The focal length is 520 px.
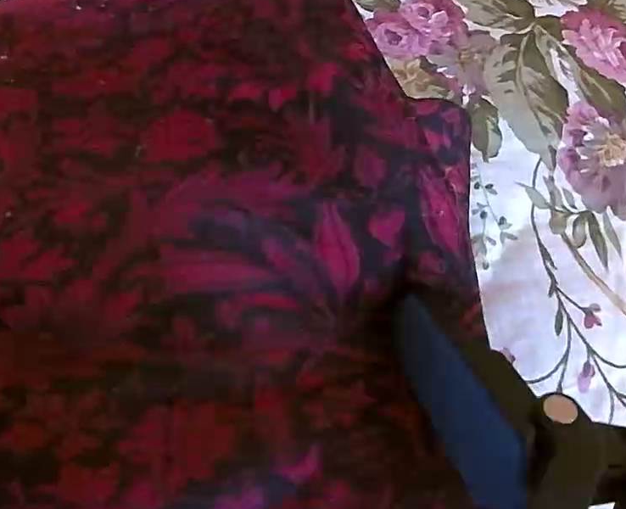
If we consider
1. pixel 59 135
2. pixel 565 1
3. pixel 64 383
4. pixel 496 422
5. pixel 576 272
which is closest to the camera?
pixel 496 422

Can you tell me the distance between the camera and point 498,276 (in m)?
0.156

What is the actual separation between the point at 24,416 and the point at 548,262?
0.153 m

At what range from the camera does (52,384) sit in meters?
0.105

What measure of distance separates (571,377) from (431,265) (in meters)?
0.061

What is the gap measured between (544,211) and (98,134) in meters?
0.146

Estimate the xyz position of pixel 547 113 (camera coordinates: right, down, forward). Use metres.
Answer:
(0.098, -0.051, 0.192)

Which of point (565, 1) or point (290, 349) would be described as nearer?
point (290, 349)

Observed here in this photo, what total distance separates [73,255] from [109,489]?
0.185 ft

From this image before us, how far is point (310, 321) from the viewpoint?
120mm

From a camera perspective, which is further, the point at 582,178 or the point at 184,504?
the point at 582,178

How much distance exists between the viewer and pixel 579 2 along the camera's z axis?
9.18 inches

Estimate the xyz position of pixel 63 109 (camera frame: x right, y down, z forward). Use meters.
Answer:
(-0.074, -0.043, 0.139)

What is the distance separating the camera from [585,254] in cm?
16.0

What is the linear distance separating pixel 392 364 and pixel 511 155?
0.320 ft

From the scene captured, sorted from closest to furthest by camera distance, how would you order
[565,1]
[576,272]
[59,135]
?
[59,135], [576,272], [565,1]

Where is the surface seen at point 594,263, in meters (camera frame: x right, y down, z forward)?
(0.095, 0.007, 0.158)

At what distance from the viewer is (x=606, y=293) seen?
0.152 m

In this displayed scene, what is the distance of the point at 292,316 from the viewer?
4.68 inches

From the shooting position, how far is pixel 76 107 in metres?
0.139

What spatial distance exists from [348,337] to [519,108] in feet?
0.415

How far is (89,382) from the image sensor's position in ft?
0.352

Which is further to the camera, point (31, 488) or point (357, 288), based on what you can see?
point (357, 288)
